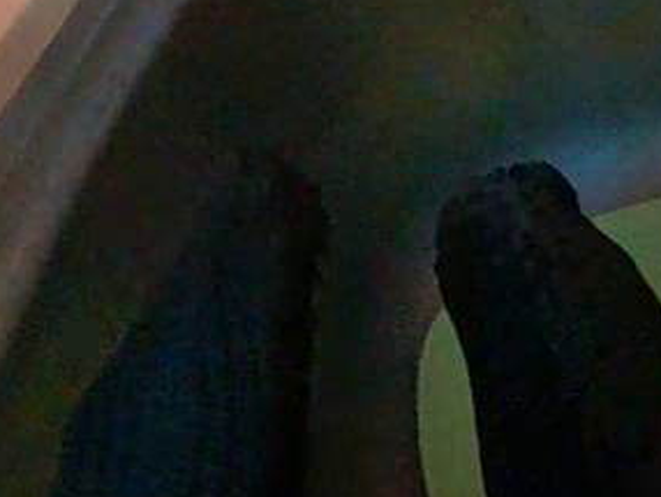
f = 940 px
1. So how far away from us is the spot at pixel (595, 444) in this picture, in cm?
6.5 centimetres
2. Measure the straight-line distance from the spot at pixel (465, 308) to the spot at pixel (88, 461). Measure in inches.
1.6 inches
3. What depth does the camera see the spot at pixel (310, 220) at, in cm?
9.7 centimetres
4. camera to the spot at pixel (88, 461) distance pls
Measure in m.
0.064 metres
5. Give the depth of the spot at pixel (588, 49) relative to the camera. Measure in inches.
13.0 inches
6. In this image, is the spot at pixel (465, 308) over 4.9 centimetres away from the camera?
yes
